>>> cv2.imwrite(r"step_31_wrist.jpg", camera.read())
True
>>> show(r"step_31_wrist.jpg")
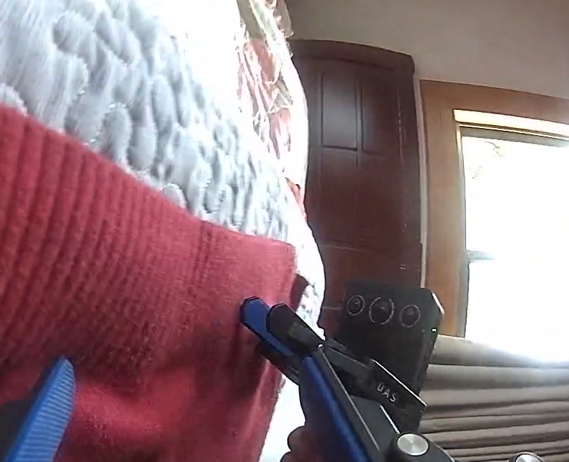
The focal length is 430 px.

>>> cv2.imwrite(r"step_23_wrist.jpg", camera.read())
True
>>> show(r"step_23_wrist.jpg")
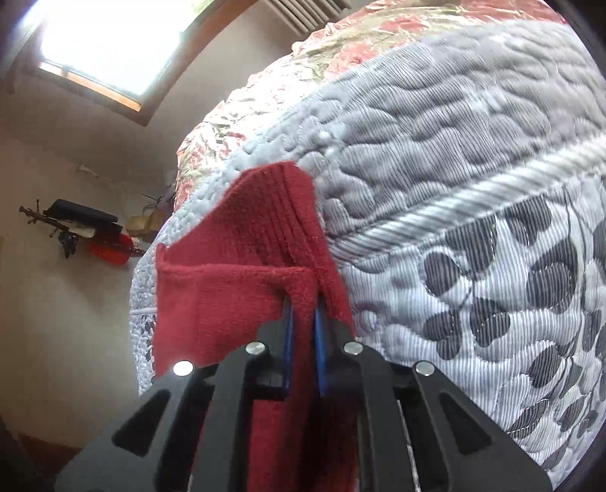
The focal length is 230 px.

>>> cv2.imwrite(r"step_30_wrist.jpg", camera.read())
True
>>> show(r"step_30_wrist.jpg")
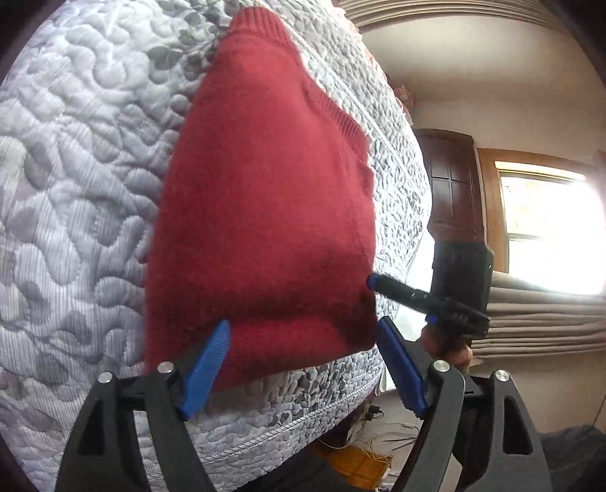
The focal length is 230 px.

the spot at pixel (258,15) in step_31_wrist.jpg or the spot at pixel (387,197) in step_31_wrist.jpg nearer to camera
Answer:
The spot at pixel (258,15) in step_31_wrist.jpg.
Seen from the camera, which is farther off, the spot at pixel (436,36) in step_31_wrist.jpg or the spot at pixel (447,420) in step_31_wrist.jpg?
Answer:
The spot at pixel (436,36) in step_31_wrist.jpg.
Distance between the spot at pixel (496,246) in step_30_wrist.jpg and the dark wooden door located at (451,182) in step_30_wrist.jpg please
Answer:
0.54 m.
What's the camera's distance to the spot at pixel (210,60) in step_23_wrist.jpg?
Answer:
1.08 m.
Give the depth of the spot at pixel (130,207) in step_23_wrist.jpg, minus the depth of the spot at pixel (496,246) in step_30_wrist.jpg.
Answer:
0.88 m.
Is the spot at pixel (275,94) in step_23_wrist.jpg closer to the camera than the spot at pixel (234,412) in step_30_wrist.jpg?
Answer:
No.
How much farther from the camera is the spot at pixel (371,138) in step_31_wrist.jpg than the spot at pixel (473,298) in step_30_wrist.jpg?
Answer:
1.36 m.
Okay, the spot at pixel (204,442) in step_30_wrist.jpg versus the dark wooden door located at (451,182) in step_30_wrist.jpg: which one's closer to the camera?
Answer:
The spot at pixel (204,442) in step_30_wrist.jpg.
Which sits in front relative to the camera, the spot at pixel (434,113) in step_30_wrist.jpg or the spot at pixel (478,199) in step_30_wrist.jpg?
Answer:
The spot at pixel (478,199) in step_30_wrist.jpg.
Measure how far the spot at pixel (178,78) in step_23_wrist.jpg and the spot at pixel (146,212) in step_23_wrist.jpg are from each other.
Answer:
1.62 m.
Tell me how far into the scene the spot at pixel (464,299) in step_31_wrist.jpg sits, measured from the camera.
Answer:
1.53 m.
